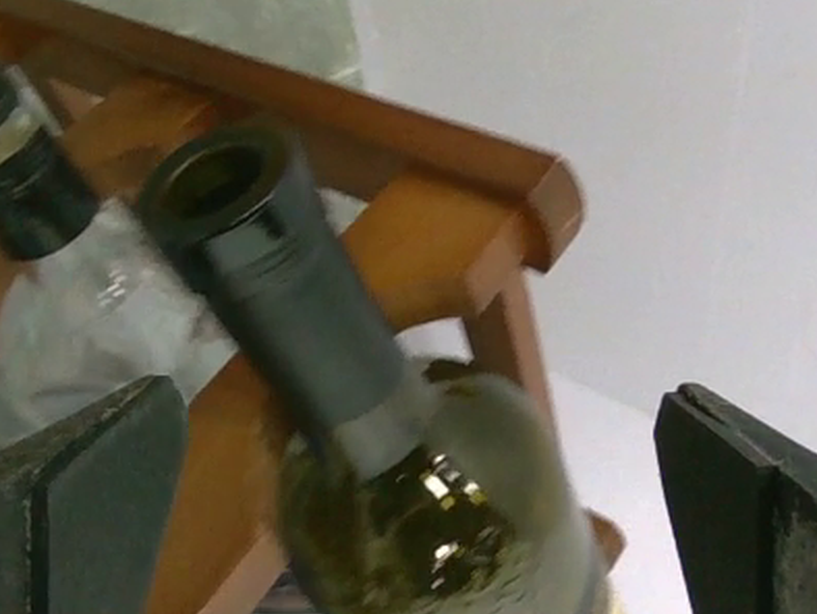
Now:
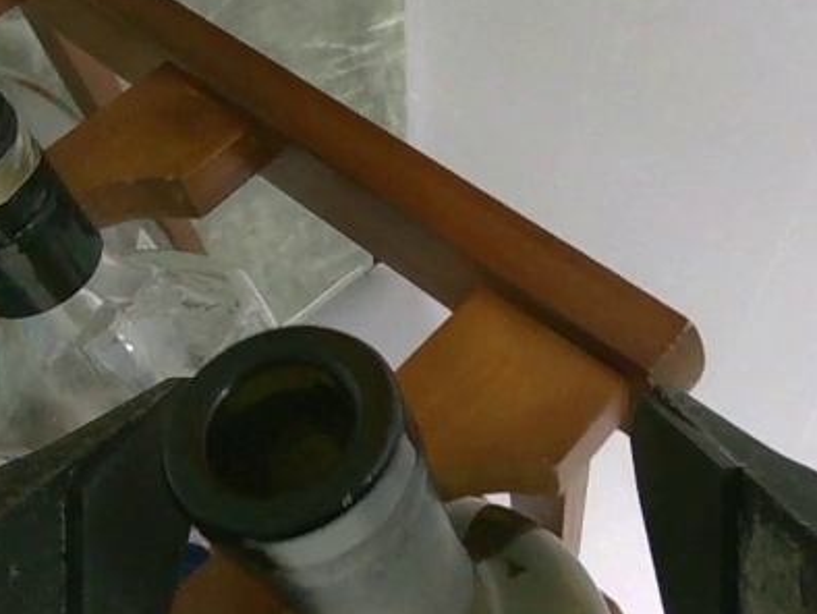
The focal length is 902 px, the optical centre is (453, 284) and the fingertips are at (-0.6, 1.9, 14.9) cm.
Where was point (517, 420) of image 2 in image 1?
[433, 256]
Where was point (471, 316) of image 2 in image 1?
[391, 193]
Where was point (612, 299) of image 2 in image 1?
[491, 149]
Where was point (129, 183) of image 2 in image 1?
[114, 158]
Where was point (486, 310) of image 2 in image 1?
[402, 187]
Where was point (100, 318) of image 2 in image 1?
[98, 262]
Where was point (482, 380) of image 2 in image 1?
[402, 235]
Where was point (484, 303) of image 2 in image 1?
[400, 183]
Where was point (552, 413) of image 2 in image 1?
[459, 246]
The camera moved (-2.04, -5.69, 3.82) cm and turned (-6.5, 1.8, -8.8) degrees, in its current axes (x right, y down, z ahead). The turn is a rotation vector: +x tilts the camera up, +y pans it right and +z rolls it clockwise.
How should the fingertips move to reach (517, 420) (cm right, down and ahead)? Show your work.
In image 1: (433, 256)
Lens distortion: small
With the camera's turn undone = (433, 256) rotated by (6.5, -1.8, 8.8) degrees = (417, 148)
Disparity in y = 148 - 420 = -272 px
Pixels from centre = 148 - 284 = -136 px
Depth = (focal length · move down - pixels from centre · move ahead) / disparity = (902 · (-5.69) - (-136) · 3.82) / (-272) = (-5132.38 - (-519.52)) / (-272) = -4612.86 / (-272) = 17.0 cm
Right of the camera = (x - centre x) · depth / focal length = (517 - 453) · 17.0 / 902 = 1.2 cm
Down from the camera = (y - centre y) · depth / focal length = (420 - 284) · 17.0 / 902 = 2.6 cm
From the fingertips = (right, down, depth) - fingertips = (1.2, 2.6, 17.0) - (-0.6, 1.9, 14.9) = (1.8, 0.7, 2.1) cm
Between the fingers? no
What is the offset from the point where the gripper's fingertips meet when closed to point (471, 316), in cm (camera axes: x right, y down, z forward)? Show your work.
In image 1: (391, 193)
Lens distortion: small
With the camera's turn undone = (391, 193) rotated by (6.5, -1.8, 8.8) degrees = (384, 77)
Disparity in y = 77 - 316 = -239 px
Pixels from centre = 77 - 284 = -207 px
Depth = (focal length · move down - pixels from centre · move ahead) / disparity = (902 · (-5.69) - (-207) · 3.82) / (-239) = (-5132.38 - (-790.74)) / (-239) = -4341.64 / (-239) = 18.2 cm
Right of the camera = (x - centre x) · depth / focal length = (471 - 453) · 18.2 / 902 = 0.4 cm
Down from the camera = (y - centre y) · depth / focal length = (316 - 284) · 18.2 / 902 = 0.6 cm
From the fingertips = (right, down, depth) - fingertips = (0.4, 0.6, 18.2) - (-0.6, 1.9, 14.9) = (1.0, -1.3, 3.3) cm
Between the fingers? no
